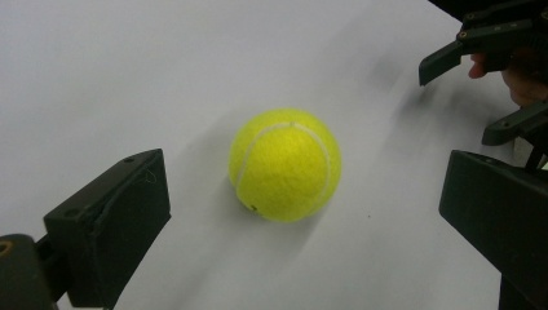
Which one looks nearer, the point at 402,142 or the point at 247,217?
the point at 247,217

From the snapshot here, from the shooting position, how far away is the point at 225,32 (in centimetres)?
25.2

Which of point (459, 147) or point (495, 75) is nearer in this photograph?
point (459, 147)

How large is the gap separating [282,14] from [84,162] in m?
0.227

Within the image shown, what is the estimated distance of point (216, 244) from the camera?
0.167m

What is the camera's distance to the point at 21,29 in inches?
7.76

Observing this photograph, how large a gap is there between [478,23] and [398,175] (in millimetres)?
148

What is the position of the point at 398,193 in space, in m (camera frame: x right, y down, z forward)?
(0.101, 0.031, 0.223)

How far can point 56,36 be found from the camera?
20.2cm

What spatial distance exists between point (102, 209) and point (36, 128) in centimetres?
15.3

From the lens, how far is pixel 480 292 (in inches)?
7.90

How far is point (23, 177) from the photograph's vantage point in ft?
0.511

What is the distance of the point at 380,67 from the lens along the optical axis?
0.292 meters

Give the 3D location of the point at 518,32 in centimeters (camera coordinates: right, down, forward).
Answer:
(19.3, -9.5, 21.8)

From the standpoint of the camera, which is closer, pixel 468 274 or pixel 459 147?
pixel 468 274

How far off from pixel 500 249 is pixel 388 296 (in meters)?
0.132

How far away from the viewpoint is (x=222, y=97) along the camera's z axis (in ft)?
0.717

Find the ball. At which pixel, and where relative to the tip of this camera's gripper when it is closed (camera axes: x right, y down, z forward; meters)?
(286, 165), offset (-0.004, -0.001, 0.023)
